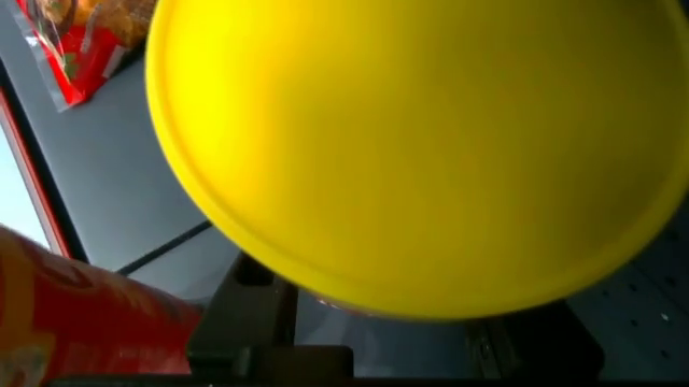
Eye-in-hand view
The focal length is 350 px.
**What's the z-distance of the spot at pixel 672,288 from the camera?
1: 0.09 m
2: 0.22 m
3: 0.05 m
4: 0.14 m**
2

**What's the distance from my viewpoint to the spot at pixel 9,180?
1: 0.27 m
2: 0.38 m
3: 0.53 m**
1

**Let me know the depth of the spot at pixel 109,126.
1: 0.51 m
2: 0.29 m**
2

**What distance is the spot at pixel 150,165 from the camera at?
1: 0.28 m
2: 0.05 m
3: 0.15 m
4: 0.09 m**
1

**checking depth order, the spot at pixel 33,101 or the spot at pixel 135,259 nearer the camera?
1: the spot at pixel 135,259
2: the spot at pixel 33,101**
1

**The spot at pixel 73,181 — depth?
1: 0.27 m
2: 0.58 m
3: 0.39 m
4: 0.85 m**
1

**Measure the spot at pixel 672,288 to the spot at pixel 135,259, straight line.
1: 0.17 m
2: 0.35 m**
2

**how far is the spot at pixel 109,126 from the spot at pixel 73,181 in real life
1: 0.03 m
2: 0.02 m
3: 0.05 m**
3

